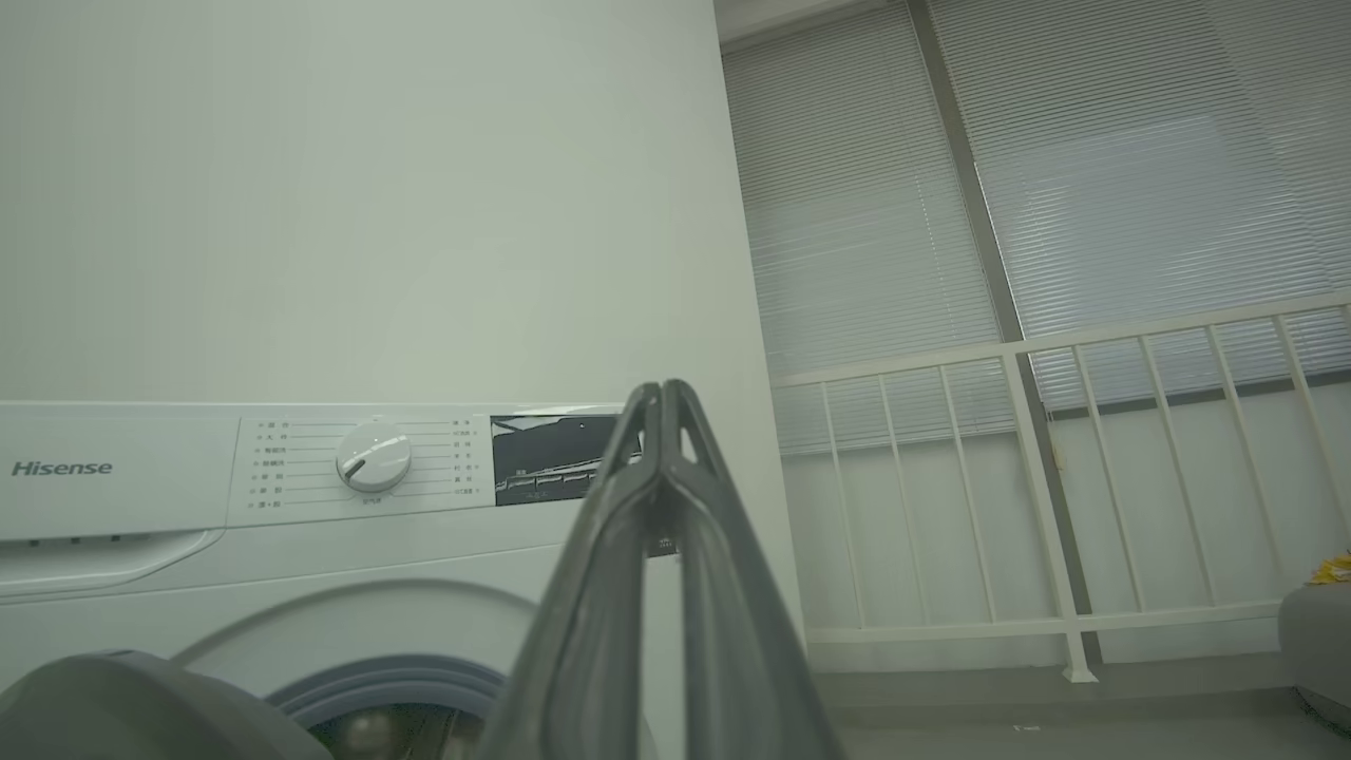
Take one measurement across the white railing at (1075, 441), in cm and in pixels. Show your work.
True size ~ 85.3 cm
Edge pixels: (1060, 335), (1103, 630)
Apparent size = sqrt((1103 - 1060)**2 + (630 - 335)**2) = 298 px
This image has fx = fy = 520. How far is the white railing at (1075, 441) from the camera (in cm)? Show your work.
Distance from the camera = focal length * true size / apparent size = 520 * 85.3 / 298 = 148.8 cm
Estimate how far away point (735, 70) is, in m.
1.969
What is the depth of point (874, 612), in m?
1.673
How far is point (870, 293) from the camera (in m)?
1.766
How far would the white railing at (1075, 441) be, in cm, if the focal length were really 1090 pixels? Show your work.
Distance from the camera = focal length * true size / apparent size = 1090 * 85.3 / 298 = 312.0 cm
